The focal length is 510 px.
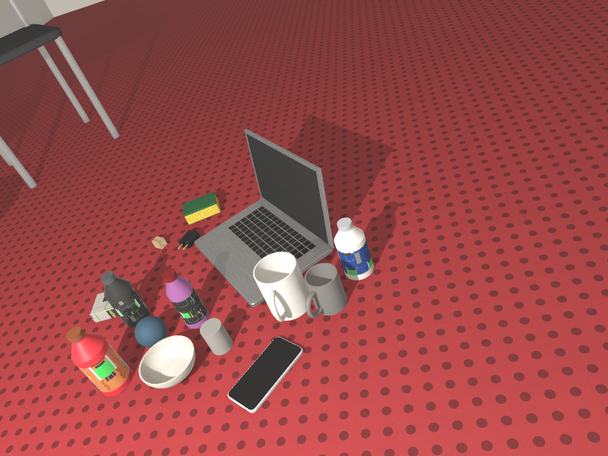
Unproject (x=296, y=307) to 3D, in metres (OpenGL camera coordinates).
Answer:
(-0.016, -0.161, -1.027)

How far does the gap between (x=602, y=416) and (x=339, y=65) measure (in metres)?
1.601

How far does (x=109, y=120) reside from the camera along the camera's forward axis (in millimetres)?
2080

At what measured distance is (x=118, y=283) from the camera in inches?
44.01

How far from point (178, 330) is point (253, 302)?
0.598 feet

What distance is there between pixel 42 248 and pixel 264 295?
93.9 centimetres

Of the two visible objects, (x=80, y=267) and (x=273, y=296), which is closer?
(x=273, y=296)

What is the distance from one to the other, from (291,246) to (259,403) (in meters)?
0.409

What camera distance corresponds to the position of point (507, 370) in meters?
0.820

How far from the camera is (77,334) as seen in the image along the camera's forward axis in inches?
37.48

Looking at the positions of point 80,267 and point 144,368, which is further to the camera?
point 80,267

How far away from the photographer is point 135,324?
116.8 centimetres

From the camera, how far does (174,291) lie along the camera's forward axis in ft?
3.426

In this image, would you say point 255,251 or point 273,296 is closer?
point 273,296

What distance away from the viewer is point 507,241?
3.390 feet

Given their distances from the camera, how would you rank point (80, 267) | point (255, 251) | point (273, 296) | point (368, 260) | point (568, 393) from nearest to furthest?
point (568, 393)
point (273, 296)
point (368, 260)
point (255, 251)
point (80, 267)

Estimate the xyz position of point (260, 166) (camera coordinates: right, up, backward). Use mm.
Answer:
(-114, 159, -1313)

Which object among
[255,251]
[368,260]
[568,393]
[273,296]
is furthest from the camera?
[255,251]

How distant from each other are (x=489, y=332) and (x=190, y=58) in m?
2.311

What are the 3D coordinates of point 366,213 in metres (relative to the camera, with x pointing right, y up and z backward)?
(0.154, 0.034, -1.237)

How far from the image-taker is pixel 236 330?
106.6 centimetres

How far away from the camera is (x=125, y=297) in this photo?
3.692ft

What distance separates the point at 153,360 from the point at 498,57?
1.407 m
